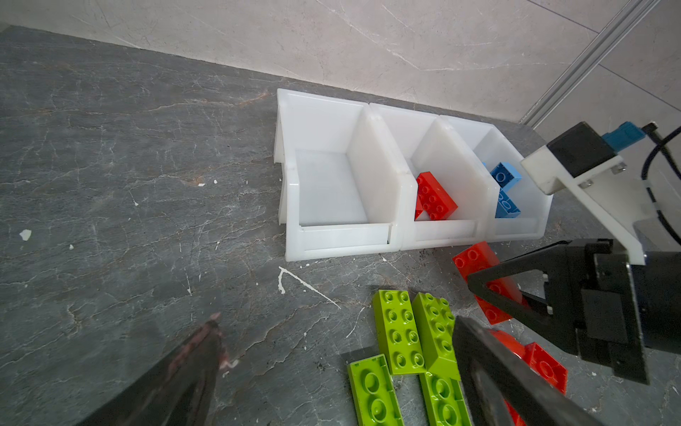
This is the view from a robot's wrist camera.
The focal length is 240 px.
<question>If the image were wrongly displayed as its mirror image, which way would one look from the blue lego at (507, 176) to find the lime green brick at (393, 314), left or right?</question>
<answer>Right.</answer>
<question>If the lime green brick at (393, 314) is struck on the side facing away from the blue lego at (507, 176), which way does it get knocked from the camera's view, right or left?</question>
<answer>Right.</answer>
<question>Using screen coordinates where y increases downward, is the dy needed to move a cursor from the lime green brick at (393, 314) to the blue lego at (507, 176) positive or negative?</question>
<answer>Negative.</answer>
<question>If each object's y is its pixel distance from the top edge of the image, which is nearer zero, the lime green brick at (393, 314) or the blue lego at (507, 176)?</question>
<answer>The blue lego.</answer>
